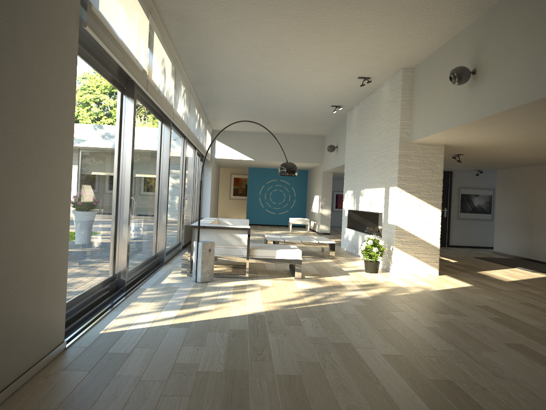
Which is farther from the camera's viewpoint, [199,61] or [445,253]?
[445,253]

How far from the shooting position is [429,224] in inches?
277

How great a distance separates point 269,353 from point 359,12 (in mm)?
3687

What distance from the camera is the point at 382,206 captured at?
768cm

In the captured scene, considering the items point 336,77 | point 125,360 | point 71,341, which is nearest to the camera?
point 125,360

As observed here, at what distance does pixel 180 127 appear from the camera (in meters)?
7.66

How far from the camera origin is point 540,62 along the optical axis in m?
3.93

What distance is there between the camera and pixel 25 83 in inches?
92.0

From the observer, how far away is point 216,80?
27.2 feet

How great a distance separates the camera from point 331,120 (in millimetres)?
11758

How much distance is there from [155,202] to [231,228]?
1.33 metres

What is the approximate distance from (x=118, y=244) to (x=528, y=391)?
3861 millimetres

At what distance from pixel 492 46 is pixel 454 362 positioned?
3.21 metres

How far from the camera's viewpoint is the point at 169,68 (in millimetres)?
6376

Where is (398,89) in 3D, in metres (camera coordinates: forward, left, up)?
(7.11, -1.89, 1.64)

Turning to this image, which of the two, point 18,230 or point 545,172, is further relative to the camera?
point 545,172

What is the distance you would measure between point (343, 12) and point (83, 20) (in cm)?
281

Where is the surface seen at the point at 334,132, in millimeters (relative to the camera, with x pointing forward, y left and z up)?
(13101, -1692, 1833)

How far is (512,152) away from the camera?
7.68 meters

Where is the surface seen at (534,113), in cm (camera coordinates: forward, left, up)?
(454, -251, 81)

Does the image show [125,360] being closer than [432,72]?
Yes

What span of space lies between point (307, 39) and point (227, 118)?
6.40 metres

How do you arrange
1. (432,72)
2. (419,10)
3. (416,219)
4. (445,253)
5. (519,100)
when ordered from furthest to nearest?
(445,253)
(416,219)
(432,72)
(419,10)
(519,100)
